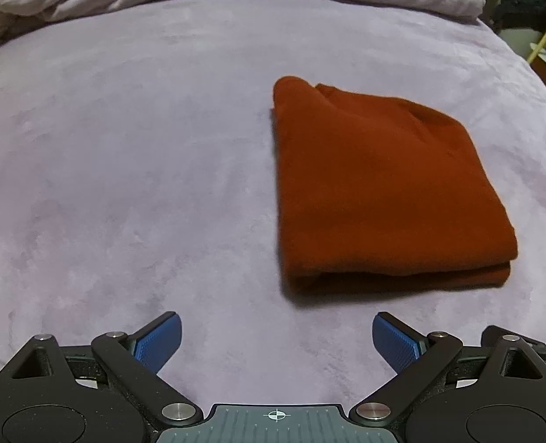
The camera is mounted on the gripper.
Depth-wise, point (216, 305) or point (280, 88): which comes first?
point (216, 305)
What's the distance to point (104, 309) from the camera position, in cm? Just the number.
24.2
Depth of point (233, 385) from the viewer, in cm? Just the number.
21.1
Looking at this photo, what's the depth of point (375, 227), in cm? Just the number.
23.8
